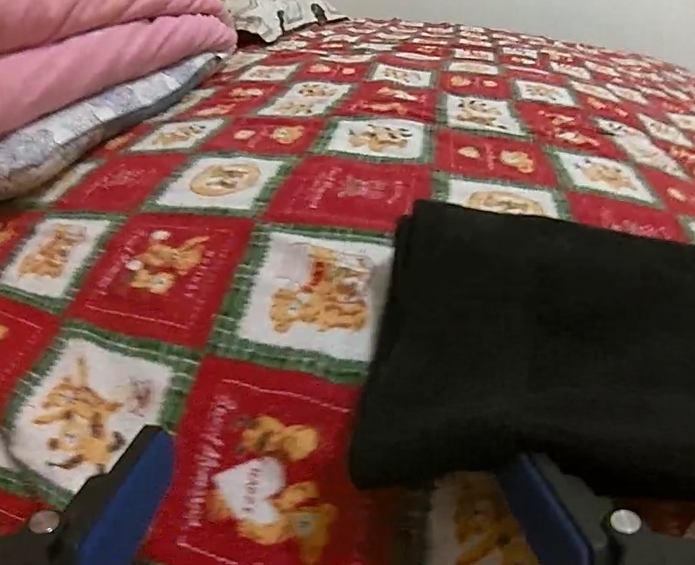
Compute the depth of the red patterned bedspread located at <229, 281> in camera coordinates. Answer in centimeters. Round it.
22 cm
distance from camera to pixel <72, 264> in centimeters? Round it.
24 cm
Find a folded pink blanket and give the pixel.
<29, 59>
